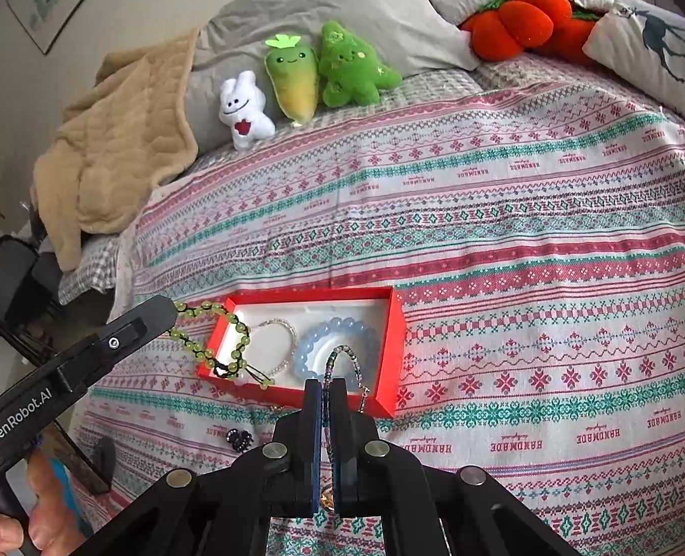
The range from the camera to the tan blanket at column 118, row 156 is 77.1 cm.
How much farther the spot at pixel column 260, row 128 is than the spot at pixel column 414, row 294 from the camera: 34.5 cm.
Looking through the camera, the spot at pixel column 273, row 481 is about 6.6 cm away.
